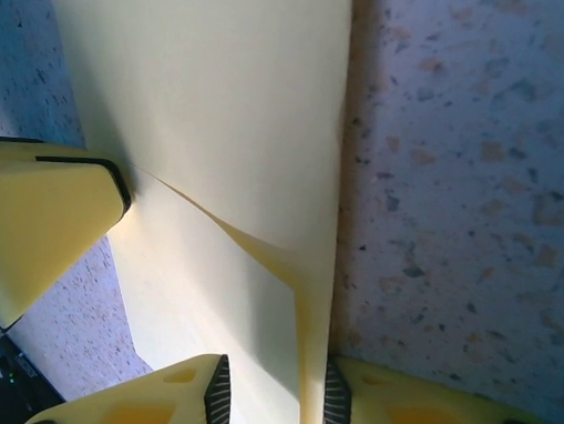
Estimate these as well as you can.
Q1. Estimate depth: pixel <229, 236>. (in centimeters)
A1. 9.8 cm

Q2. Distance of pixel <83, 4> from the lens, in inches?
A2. 4.1 in

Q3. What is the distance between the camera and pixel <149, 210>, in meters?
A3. 0.119 m

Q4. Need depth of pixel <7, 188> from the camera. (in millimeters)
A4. 90 mm

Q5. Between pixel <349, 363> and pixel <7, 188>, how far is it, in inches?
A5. 3.1 in

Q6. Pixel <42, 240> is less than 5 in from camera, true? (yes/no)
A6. yes

